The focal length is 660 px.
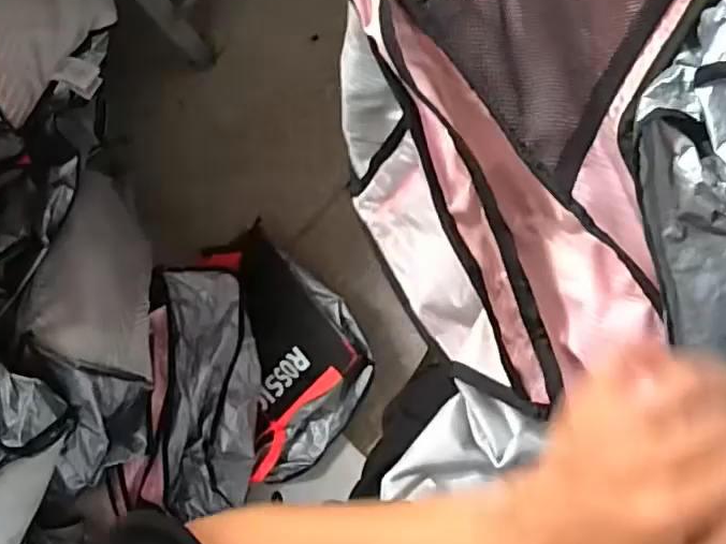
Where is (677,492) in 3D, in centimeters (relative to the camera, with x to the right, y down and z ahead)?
(13.1, 10.4, 26.0)

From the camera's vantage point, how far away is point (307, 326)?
1112 mm

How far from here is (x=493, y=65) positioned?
0.380 meters

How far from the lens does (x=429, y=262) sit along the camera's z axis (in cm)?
55.4

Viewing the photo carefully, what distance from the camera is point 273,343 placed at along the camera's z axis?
115.4 cm

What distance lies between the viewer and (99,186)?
1.021 metres

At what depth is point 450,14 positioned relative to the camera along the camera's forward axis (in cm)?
37.8

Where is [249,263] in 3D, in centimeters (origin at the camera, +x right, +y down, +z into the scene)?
(-20.0, -0.9, 114.1)

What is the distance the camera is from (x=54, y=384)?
88.2 cm

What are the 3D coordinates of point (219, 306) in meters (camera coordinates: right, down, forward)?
(-0.251, 0.064, 1.123)

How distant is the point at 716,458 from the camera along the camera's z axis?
260mm

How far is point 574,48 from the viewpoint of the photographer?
0.415 metres
